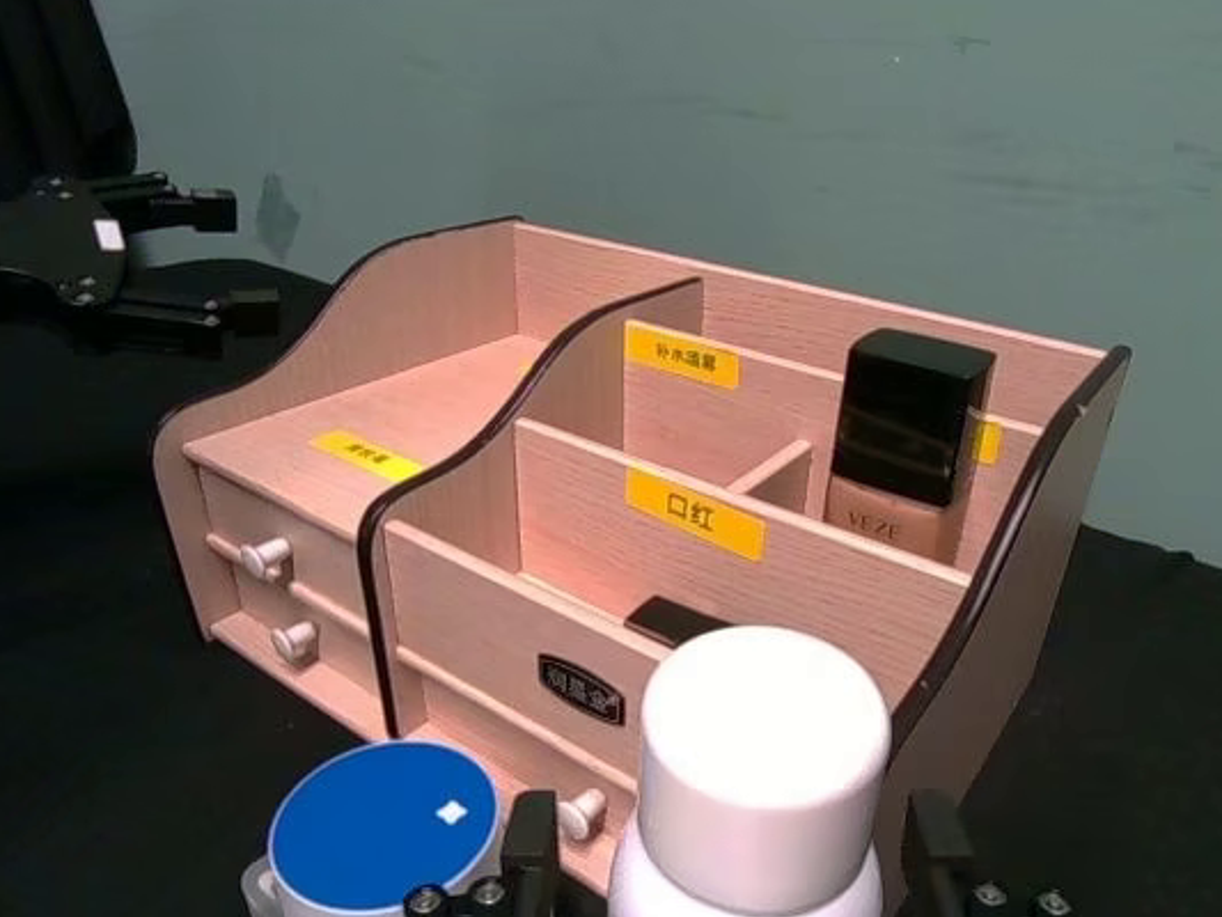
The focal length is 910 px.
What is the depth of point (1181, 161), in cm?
40.0
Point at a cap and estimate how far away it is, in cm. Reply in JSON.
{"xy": [766, 725], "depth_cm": 12.1}
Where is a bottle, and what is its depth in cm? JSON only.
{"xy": [746, 870], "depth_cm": 11.6}
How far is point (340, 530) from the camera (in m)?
0.28
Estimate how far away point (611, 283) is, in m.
0.40
